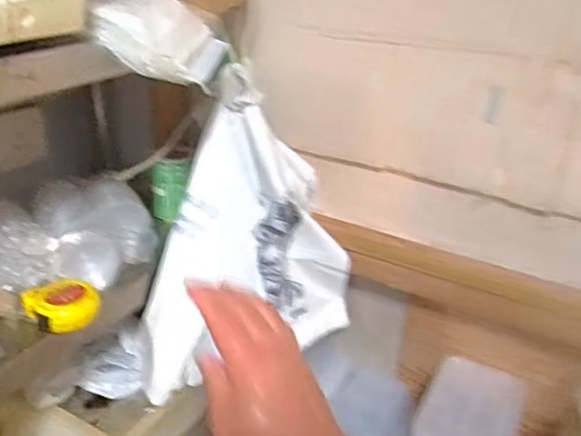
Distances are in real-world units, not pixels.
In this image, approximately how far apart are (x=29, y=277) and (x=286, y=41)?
1.397 ft

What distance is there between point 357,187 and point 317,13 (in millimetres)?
292

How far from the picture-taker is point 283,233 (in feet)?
2.549

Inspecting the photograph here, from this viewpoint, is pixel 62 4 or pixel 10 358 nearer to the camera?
pixel 62 4

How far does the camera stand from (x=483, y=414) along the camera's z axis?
0.769 metres

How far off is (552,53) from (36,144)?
0.718 m

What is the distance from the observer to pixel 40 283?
66.1 centimetres

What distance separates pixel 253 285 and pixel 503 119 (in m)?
0.370

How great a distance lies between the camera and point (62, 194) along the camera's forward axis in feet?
2.668

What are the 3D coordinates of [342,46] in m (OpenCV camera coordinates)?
(0.066, -0.218, 0.750)

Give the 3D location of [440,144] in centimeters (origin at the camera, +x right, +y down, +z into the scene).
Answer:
(19.0, -9.3, 74.2)

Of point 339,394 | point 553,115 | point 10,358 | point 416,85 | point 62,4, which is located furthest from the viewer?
point 339,394

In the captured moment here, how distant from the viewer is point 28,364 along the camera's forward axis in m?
0.615

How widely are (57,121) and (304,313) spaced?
0.478 m

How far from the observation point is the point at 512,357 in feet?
2.688

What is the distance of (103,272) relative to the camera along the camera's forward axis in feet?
2.333

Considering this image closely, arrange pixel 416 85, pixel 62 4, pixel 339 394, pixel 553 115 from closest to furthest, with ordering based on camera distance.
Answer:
pixel 62 4 < pixel 553 115 < pixel 416 85 < pixel 339 394

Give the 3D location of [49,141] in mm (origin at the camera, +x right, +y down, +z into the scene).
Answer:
(-371, -118, 902)

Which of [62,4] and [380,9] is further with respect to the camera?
[380,9]

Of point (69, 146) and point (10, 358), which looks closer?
point (10, 358)

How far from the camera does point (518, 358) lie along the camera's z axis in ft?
2.654

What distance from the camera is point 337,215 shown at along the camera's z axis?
0.956m

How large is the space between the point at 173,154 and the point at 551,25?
1.670 ft
